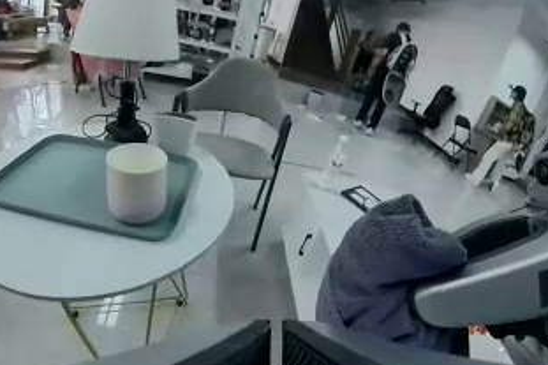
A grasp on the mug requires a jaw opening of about 0.081 meters.
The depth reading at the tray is 0.363 meters.
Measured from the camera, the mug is 0.325 meters away.
